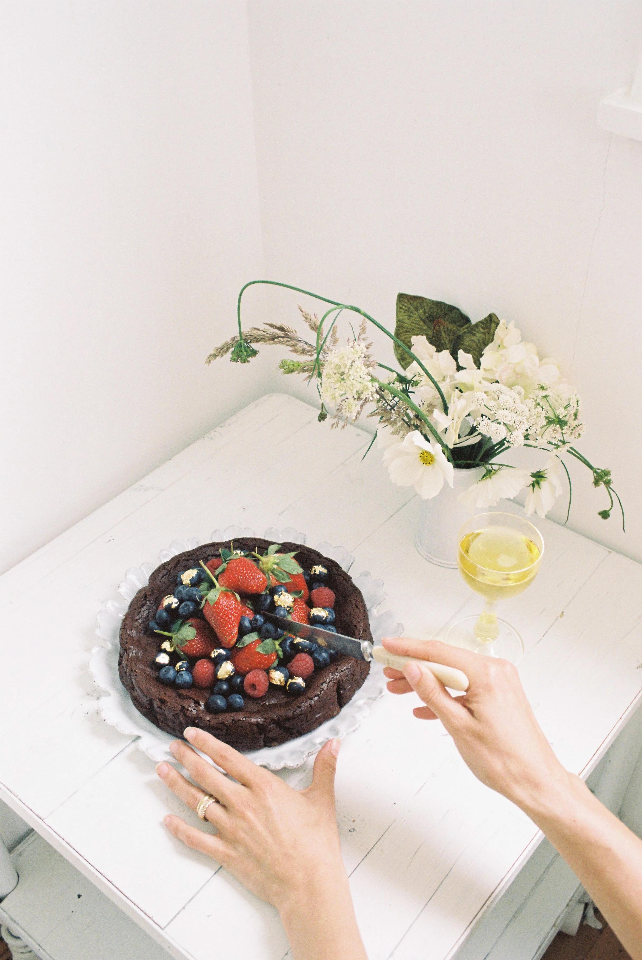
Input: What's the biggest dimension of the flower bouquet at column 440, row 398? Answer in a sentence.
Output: That's around 36.8 cm.
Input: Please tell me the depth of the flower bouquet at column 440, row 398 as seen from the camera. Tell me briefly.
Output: Maybe 117.3 cm.
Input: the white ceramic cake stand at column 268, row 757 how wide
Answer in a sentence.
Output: I'd estimate 28.2 cm.
